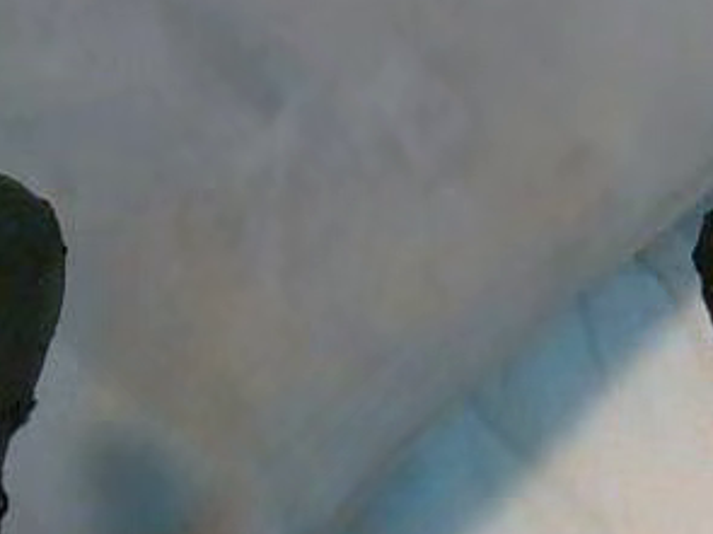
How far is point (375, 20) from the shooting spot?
7.34 inches

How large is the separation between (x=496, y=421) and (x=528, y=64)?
11.6 cm

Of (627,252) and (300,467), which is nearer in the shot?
(300,467)

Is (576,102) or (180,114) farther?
(576,102)

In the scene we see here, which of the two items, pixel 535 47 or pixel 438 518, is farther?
pixel 438 518

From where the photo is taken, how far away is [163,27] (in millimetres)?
167

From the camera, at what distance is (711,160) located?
0.807 ft

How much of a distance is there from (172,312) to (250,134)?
34 millimetres

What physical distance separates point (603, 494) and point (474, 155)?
0.393 feet

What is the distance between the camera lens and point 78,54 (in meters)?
0.159

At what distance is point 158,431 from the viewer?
15.1 centimetres

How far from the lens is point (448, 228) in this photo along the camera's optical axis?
7.42 inches

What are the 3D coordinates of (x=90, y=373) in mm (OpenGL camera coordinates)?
(-39, -15, -146)

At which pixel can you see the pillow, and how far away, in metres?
(259, 56), 0.172 metres

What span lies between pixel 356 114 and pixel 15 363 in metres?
0.105

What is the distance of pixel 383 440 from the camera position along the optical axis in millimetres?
186

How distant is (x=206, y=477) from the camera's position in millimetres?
157

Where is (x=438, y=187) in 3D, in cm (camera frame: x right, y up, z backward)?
(1.5, 1.5, -18.8)
